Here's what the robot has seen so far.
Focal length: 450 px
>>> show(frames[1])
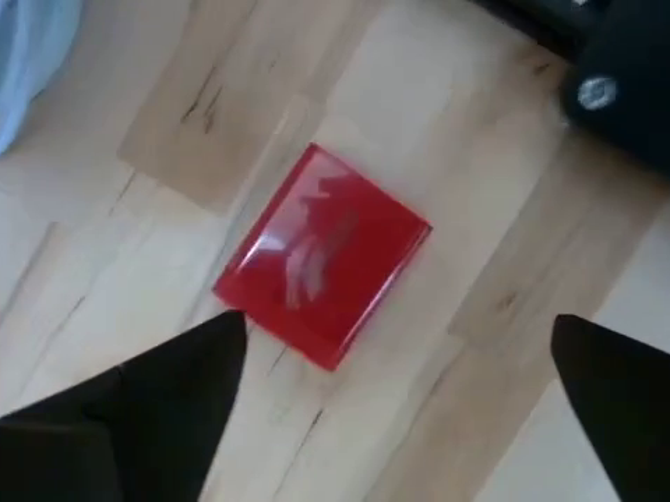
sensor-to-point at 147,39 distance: 6.4 inches
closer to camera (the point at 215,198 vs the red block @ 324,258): The red block @ 324,258
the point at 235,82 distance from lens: 6.4 inches
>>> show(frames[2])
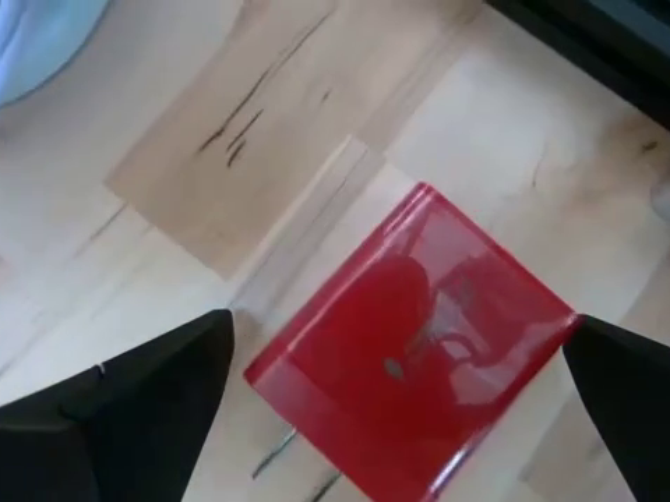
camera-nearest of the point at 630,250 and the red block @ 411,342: The red block @ 411,342
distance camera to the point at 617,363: 3.3 inches
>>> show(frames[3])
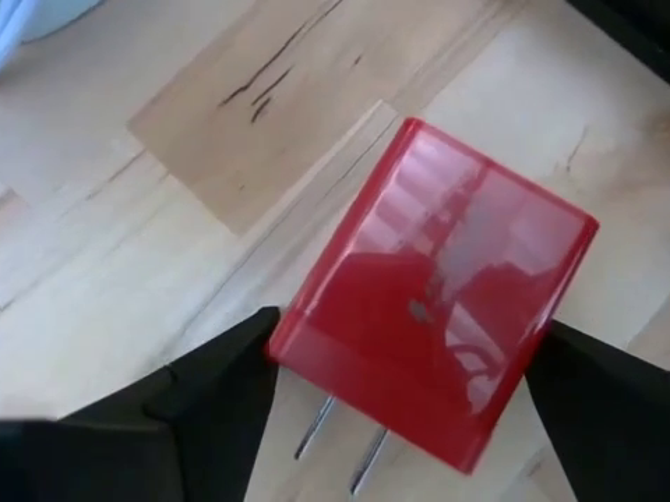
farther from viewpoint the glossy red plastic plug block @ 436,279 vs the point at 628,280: The point at 628,280
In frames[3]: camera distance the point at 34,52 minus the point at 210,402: 2.3 inches
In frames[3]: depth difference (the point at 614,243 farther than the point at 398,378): 1.2 inches
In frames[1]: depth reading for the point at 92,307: 6.7 inches
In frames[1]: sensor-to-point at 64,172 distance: 6.6 inches
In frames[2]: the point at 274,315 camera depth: 4.7 inches
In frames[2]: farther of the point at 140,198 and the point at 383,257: The point at 140,198
